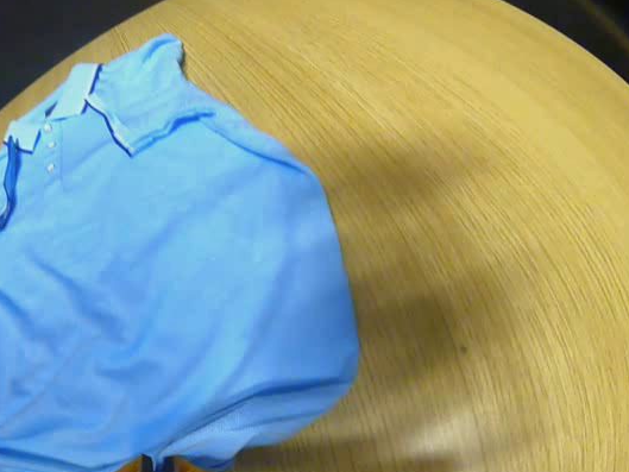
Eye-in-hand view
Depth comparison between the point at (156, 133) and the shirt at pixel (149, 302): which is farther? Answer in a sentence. The point at (156, 133) is more distant.
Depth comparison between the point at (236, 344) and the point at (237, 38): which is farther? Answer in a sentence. The point at (237, 38) is more distant.
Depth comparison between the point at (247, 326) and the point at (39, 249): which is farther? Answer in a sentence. The point at (39, 249) is more distant.
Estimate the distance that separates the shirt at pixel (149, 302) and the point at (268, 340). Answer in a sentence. My estimate is 7.4 cm.
